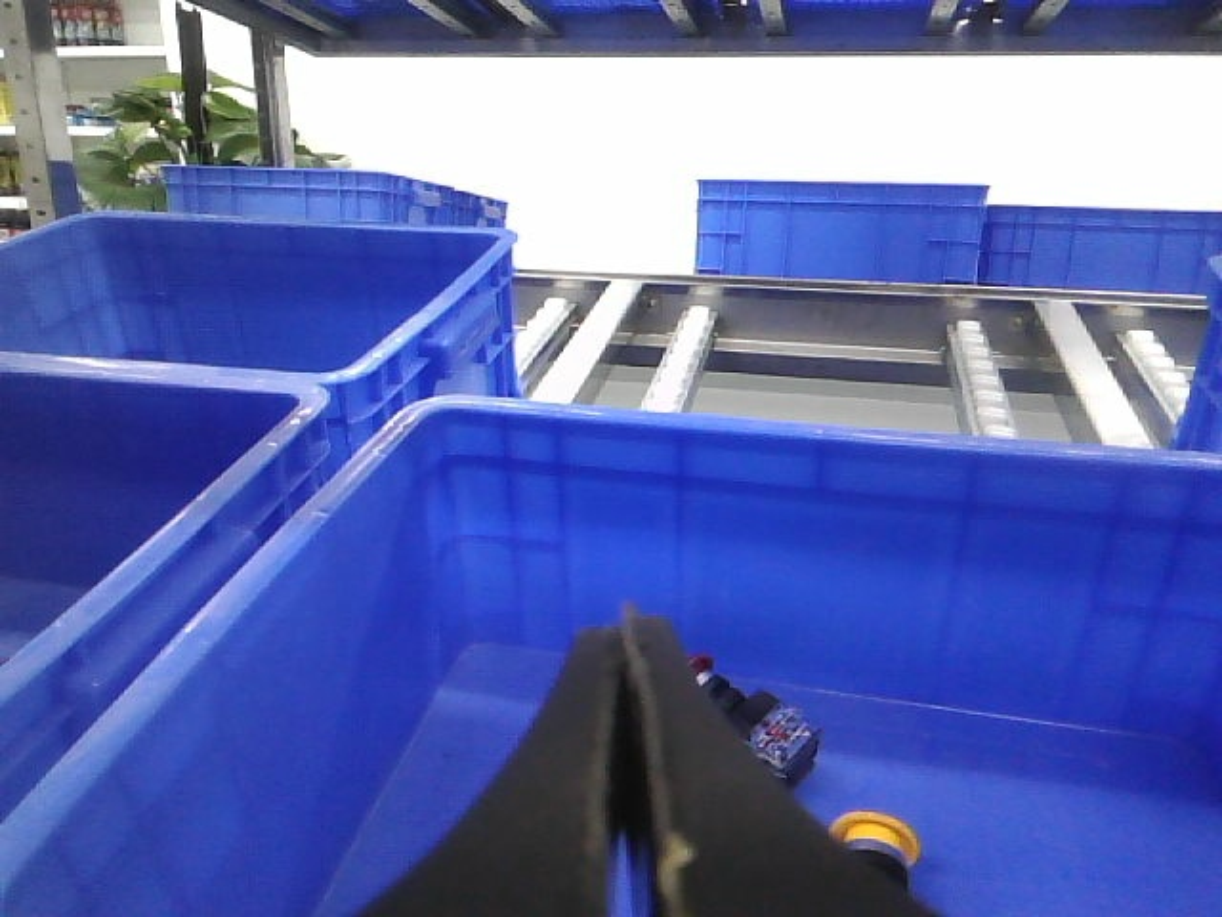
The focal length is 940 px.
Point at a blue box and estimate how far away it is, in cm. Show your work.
Position in the image: (825, 230)
Edge pixels: (700, 228), (980, 234)
Apparent size = sqrt((980 - 700)**2 + (234 - 228)**2) = 280 px
Actual size ~ 41.2 cm
Depth = focal length * actual size / apparent size = 940 * 41.2 / 280 = 138.3 cm
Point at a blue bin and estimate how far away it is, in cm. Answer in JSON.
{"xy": [990, 619], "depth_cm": 47.7}
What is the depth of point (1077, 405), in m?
0.865
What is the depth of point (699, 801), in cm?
7.5
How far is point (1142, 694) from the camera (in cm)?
47.6
